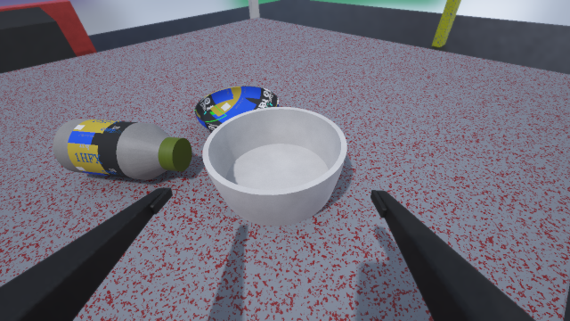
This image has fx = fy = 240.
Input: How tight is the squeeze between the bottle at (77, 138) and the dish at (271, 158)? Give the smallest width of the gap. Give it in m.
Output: 0.028
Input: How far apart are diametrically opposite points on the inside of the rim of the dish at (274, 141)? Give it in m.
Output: 0.105
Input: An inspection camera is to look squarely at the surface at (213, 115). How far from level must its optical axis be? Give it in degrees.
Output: 61
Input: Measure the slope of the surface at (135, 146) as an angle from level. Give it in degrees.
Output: 49
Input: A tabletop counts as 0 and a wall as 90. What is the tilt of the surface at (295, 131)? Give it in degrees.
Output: 80
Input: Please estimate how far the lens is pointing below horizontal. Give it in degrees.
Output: 41
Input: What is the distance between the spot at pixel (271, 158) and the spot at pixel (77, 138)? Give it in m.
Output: 0.166
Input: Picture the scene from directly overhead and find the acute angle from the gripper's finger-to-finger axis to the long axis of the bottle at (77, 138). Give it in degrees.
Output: 8
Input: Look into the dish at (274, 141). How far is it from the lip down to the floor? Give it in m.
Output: 0.038
